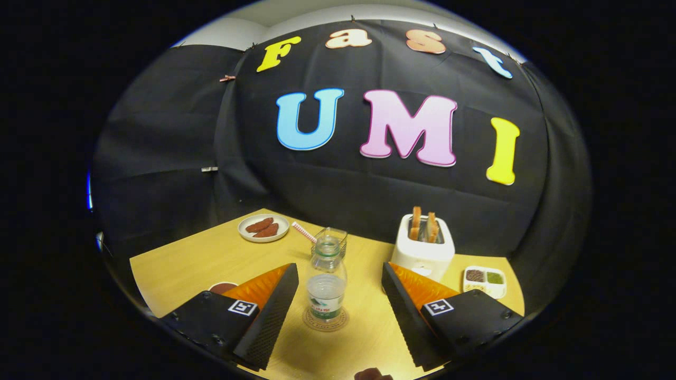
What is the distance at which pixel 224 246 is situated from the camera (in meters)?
0.482

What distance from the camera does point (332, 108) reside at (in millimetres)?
596

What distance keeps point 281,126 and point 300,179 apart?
11.71 inches

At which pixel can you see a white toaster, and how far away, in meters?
[423,248], 0.277 meters

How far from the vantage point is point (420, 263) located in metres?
0.263

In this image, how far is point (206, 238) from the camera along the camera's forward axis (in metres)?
0.505

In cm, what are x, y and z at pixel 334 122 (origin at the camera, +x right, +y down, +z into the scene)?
(-3.1, -32.9, 61.0)

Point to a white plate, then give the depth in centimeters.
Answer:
(263,228), 60.0 centimeters

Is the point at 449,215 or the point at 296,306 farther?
the point at 449,215

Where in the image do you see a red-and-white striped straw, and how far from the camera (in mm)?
[304,232], 391 mm

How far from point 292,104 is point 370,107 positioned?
354 mm

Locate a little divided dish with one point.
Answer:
[485,281]

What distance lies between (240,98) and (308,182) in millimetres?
787

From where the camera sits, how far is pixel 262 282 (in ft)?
0.329

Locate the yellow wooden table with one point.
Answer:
[174,264]

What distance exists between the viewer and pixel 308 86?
60.1 centimetres

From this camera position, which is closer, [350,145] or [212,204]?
[350,145]

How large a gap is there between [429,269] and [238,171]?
103.3 centimetres

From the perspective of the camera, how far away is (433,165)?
52.3 cm

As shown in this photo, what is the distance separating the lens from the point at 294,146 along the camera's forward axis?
0.700 meters

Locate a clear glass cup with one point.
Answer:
(331, 239)

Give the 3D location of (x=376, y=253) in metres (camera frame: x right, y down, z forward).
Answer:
(0.103, 0.197, 0.499)

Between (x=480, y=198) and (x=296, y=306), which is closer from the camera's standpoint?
(x=296, y=306)
